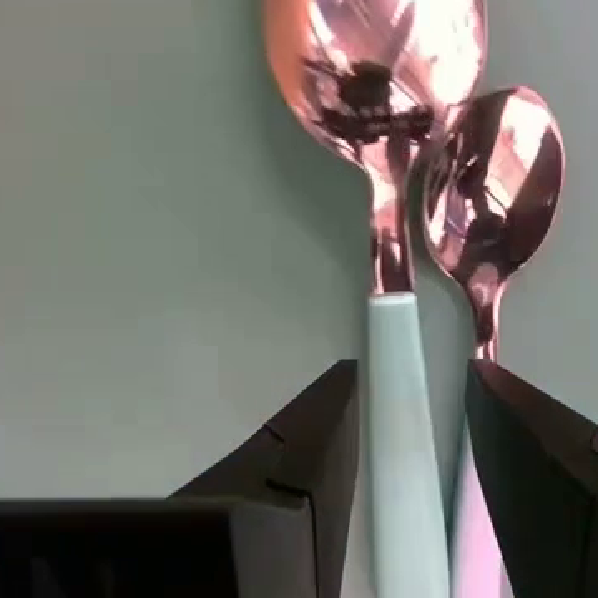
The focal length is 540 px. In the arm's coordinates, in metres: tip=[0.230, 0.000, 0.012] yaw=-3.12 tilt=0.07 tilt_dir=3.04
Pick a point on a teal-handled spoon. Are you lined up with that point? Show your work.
Teal-handled spoon: at (394, 334)
Spot straight below the gripper: (408, 328)
Error right in the image ≈ -0.004 m
Error up in the image ≈ -0.002 m
Image right, in the arm's axes = (cos(yaw), sin(yaw)) = (cos(-3.12), sin(-3.12)) = (-1.000, -0.022)
Image up, in the arm's axes = (-sin(yaw), cos(yaw)) = (0.022, -1.000)
Move = error right * image right + error up * image up = -0.004 * (-1.000, -0.022) + (-0.002) * (0.022, -1.000) = (0.004, 0.002) m
New position = tip + move = (0.230, 0.000) + (0.004, 0.002) = (0.234, 0.002) m
Distance to move = sqrt(0.004^2 + 0.002^2) = 0.004 m
Lined up (within 0.02 m)? 0.004 < 0.02, so yes
